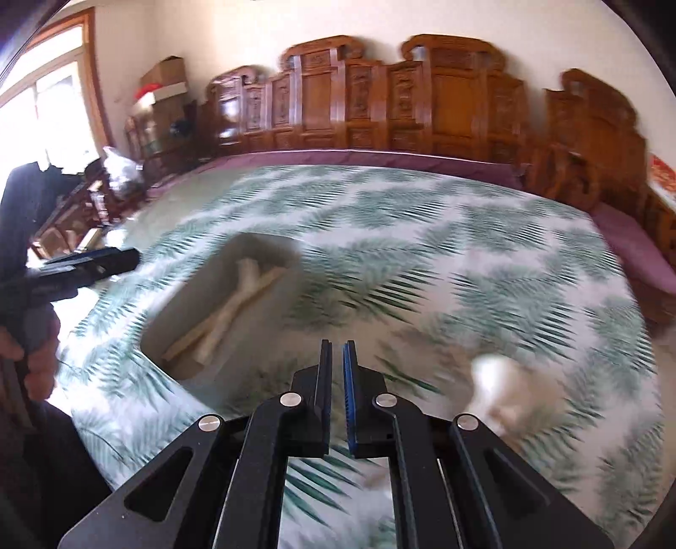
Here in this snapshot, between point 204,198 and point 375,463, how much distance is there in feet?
2.381

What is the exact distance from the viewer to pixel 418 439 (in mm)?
61

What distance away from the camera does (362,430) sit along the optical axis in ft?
0.232

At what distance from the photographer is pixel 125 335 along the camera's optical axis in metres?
0.290

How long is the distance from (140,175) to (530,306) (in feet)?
6.736

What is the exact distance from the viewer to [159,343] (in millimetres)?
240

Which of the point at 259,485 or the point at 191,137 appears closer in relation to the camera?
the point at 259,485

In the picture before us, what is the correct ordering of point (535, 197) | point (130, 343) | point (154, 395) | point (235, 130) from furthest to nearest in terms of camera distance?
point (235, 130) → point (535, 197) → point (130, 343) → point (154, 395)

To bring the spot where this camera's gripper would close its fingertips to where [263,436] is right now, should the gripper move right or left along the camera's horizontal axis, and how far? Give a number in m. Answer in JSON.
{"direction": "left", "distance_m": 0.021}

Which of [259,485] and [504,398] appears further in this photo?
[504,398]

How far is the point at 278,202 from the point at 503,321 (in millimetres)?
468

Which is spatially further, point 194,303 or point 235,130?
point 235,130

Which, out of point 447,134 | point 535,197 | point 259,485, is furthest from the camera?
point 447,134

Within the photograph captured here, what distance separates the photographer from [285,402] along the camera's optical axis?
7.6 cm

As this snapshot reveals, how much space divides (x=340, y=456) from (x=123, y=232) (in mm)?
840

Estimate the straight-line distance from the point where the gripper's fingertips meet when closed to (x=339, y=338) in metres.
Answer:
0.135

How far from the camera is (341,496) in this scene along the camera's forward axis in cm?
15.0

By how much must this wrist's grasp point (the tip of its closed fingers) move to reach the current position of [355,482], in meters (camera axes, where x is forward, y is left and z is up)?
(0.029, -0.014, -0.115)

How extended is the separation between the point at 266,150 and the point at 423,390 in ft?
5.312

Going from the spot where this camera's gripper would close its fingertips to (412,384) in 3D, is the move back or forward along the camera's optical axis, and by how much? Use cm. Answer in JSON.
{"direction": "forward", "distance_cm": 8.6}

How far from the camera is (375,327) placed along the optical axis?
0.878 feet

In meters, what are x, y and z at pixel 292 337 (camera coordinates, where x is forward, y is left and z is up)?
(0.269, 0.047, -0.055)

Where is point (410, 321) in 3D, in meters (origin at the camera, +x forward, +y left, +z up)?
(0.268, -0.079, -0.039)

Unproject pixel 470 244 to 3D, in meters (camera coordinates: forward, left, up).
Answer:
(0.354, -0.202, 0.062)

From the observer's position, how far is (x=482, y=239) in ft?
1.176

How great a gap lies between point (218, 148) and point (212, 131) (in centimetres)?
15.0

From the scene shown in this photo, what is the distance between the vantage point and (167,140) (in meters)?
1.380
